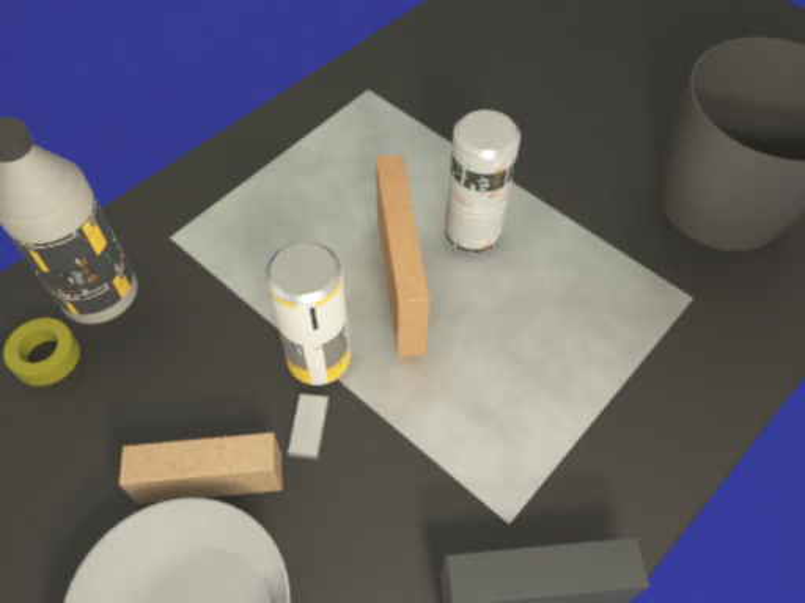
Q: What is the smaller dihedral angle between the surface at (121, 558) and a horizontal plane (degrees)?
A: 72
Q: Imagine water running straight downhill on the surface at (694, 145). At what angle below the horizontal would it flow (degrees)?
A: 86
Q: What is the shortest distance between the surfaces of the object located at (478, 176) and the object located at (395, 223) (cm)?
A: 3.7
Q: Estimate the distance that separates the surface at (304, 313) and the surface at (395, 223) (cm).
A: 12.5
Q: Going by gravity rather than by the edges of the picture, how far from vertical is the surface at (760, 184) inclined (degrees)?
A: 4
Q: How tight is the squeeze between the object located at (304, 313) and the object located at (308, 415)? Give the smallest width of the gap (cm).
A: 1.1
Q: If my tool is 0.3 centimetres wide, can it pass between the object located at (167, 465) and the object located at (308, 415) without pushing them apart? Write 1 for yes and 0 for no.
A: 1
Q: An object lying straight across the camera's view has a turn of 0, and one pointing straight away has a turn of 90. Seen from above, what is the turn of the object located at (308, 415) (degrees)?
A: 83
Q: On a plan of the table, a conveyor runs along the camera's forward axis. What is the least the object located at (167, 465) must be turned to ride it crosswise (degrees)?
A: 6
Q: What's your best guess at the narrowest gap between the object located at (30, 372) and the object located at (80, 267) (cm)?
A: 1.2
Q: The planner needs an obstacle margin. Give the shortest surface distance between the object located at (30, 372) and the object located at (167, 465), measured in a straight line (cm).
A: 11.1
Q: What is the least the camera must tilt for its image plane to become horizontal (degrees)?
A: 32
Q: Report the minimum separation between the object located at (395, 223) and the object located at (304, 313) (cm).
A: 4.0
